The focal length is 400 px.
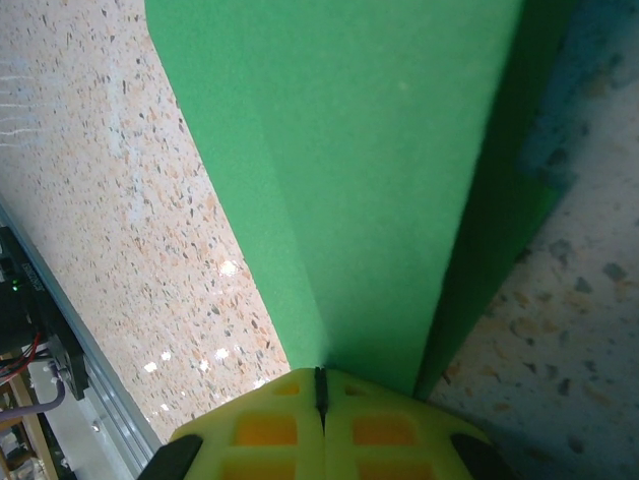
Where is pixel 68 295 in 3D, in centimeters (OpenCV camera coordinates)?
(-18.3, 4.0, 28.8)

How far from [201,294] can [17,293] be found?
31.7 centimetres

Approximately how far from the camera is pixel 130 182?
5.75 inches

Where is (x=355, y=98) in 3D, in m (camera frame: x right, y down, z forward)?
(0.006, -0.023, 0.063)

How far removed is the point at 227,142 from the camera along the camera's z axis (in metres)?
0.091

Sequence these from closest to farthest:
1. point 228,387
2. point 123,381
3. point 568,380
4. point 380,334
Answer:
1. point 568,380
2. point 380,334
3. point 228,387
4. point 123,381

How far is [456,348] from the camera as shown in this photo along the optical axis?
0.065m

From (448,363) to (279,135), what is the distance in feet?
0.171

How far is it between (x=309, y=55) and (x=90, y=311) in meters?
0.247

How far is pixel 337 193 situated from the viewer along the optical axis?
7.2 cm

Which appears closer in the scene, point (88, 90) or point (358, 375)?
point (358, 375)

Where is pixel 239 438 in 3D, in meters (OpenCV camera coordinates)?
(-0.013, 0.033, 0.066)

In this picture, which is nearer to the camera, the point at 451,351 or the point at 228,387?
the point at 451,351

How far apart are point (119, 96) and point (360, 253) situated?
108 mm

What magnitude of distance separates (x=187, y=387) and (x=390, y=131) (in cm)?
14.6

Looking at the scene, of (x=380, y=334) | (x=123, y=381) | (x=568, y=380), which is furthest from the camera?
(x=123, y=381)

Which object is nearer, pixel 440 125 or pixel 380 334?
pixel 440 125

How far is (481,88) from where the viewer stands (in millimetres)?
50

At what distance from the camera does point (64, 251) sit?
0.848 feet

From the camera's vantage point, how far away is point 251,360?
0.118m

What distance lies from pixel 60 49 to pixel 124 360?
0.528 ft

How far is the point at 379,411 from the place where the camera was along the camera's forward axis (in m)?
0.071

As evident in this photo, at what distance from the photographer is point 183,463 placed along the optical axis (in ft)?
0.184
